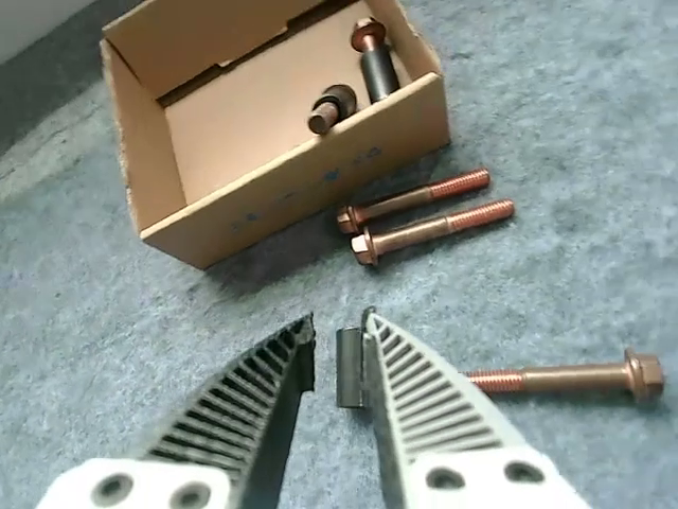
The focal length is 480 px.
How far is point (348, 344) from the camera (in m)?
0.21
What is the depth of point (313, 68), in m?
0.29
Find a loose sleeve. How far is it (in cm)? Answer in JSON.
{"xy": [348, 368], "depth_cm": 20.5}
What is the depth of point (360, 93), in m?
0.27
